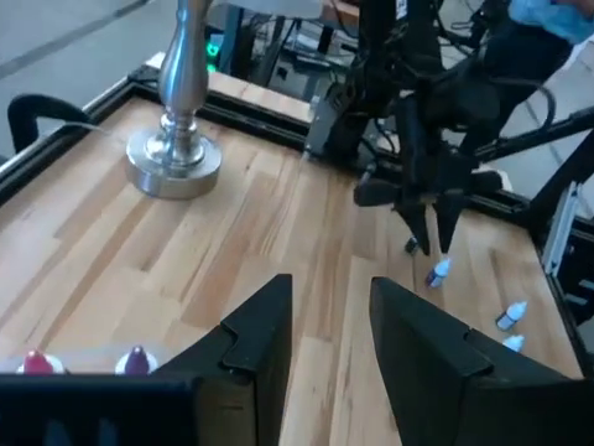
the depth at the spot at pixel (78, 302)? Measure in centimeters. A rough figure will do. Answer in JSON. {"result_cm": 40}
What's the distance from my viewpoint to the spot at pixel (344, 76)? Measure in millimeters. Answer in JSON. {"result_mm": 661}
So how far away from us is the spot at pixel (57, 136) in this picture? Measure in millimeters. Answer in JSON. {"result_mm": 546}
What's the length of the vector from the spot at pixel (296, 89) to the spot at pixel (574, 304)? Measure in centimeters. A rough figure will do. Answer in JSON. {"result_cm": 197}
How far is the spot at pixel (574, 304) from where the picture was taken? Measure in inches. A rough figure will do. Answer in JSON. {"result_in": 31}
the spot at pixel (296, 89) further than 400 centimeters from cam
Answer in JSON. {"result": false}
